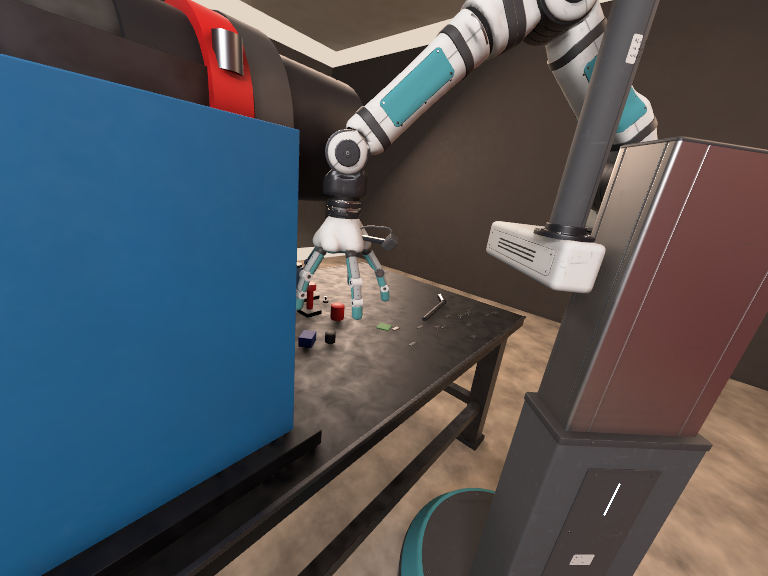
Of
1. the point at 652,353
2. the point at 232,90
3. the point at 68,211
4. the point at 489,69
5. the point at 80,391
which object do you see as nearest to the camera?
the point at 68,211

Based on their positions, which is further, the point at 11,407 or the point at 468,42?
the point at 468,42

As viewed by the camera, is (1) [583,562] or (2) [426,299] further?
(2) [426,299]

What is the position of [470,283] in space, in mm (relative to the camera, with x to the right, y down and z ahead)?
(1228, -64, 4257)

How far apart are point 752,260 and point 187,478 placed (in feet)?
2.963

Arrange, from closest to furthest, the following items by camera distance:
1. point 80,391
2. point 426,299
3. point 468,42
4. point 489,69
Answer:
point 80,391 < point 468,42 < point 426,299 < point 489,69

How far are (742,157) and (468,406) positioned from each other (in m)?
1.399

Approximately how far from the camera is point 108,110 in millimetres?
285

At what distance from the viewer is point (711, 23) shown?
246.7 centimetres

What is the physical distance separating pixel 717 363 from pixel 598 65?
511 mm

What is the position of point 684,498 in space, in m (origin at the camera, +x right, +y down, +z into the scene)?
(1.490, 1.044, 1.487)

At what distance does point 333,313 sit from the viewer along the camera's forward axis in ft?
3.819

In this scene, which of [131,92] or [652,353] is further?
[652,353]

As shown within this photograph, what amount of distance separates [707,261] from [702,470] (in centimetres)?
208.3

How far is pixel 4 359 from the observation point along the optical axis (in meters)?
0.281

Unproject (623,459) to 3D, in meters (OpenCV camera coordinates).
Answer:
(0.428, 0.307, 0.536)

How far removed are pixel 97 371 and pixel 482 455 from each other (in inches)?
67.60

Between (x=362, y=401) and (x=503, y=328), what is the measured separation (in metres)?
0.786

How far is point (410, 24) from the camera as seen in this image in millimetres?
4120

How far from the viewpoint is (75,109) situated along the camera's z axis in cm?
27.0

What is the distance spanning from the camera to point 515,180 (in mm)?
3645

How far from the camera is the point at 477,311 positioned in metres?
1.445

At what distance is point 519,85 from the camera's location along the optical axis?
344.9cm
